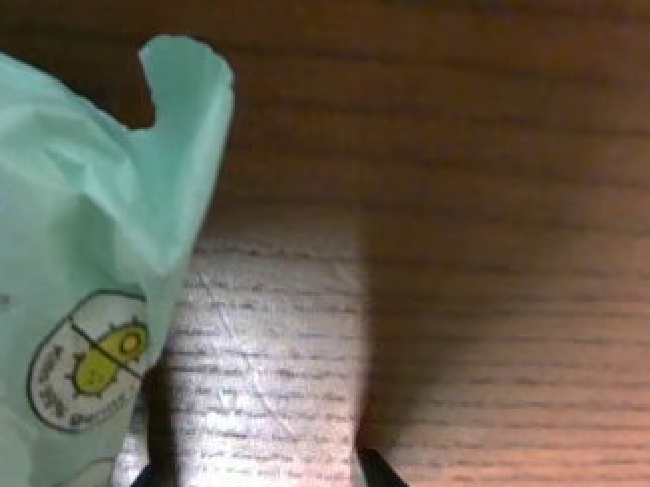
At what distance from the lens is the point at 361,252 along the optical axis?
0.265ft

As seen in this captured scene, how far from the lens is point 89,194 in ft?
0.184

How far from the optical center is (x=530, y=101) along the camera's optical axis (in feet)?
0.246

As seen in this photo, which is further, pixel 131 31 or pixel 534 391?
pixel 534 391

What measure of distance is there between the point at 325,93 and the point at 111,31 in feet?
0.075

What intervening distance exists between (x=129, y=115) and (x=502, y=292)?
2.02 inches

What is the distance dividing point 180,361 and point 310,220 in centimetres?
2.6

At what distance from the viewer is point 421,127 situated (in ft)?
0.244

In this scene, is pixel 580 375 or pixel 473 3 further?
pixel 580 375

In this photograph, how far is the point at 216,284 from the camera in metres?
0.080

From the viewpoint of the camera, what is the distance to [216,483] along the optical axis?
96 mm

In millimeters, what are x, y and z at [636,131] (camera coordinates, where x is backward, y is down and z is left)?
(-79, -12, -35)

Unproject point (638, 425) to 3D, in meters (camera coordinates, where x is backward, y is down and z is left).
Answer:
(-0.103, 0.027, -0.047)

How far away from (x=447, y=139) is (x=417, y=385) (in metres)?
0.036

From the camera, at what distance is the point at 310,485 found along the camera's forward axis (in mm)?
99

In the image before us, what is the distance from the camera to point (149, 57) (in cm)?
6.5

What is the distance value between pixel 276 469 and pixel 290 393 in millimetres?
15

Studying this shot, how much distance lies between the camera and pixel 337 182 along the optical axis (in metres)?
0.076

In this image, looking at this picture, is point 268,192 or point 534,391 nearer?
point 268,192

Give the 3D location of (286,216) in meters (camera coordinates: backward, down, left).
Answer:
(-0.077, -0.003, 0.005)

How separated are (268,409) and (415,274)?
1.11 inches
